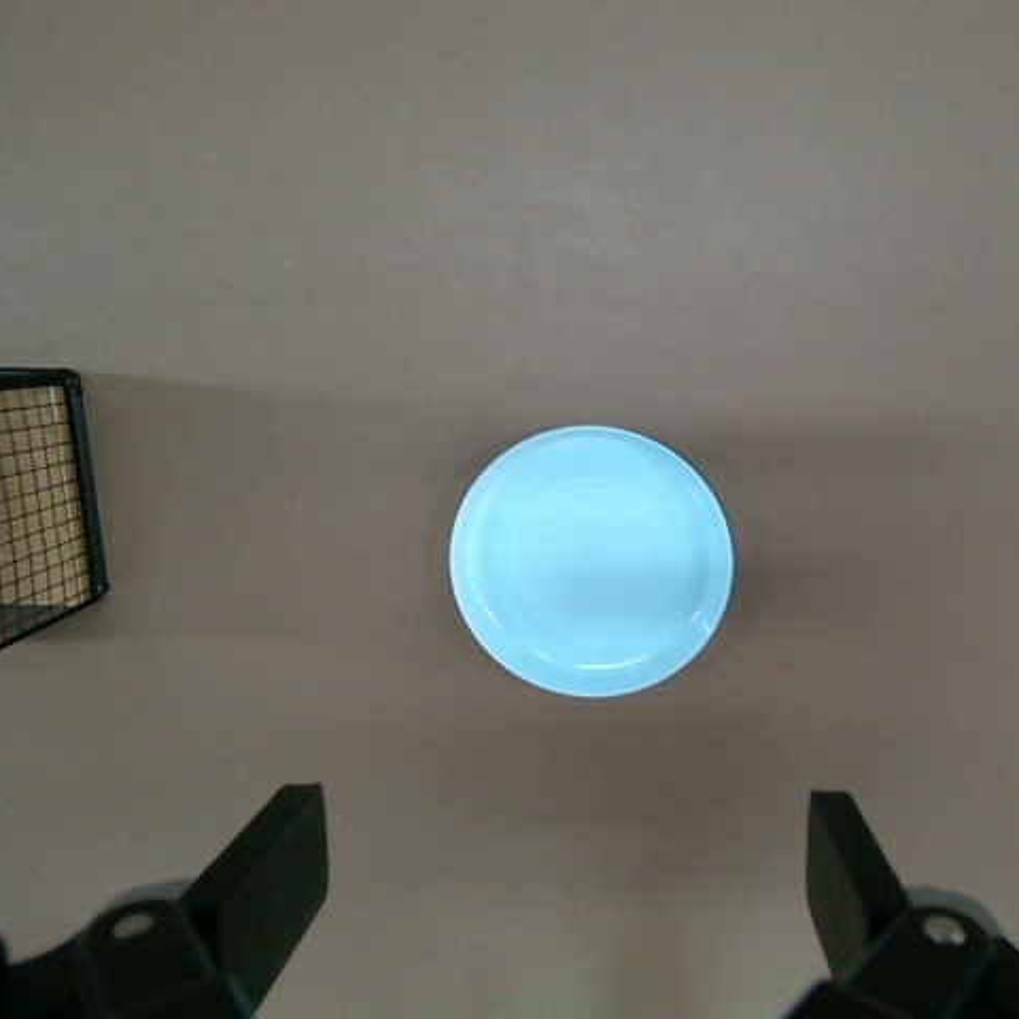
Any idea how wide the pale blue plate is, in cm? 18.5 cm
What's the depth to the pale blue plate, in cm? 55.1 cm
